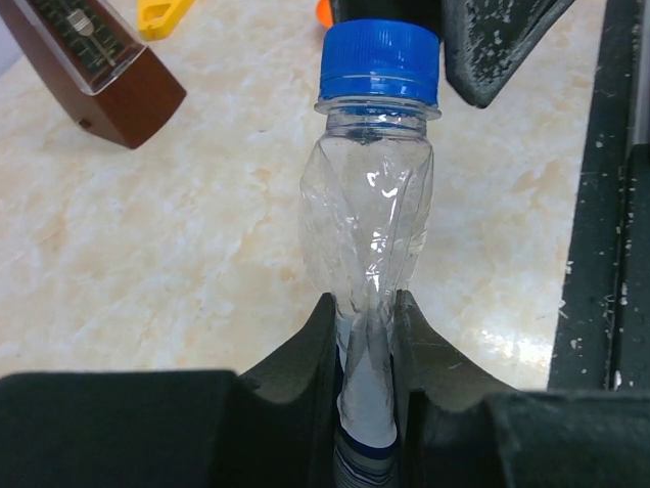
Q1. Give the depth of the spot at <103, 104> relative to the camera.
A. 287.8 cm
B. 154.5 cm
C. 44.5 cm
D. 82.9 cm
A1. C.

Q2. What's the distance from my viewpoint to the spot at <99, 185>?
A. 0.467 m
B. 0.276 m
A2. A.

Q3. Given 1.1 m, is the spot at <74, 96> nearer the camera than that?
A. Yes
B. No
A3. A.

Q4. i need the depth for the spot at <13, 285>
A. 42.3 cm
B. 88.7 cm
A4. A.

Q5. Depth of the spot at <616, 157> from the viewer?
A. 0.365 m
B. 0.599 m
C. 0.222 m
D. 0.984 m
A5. A.

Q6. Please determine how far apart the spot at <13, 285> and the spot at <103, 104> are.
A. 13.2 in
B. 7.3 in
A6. B.

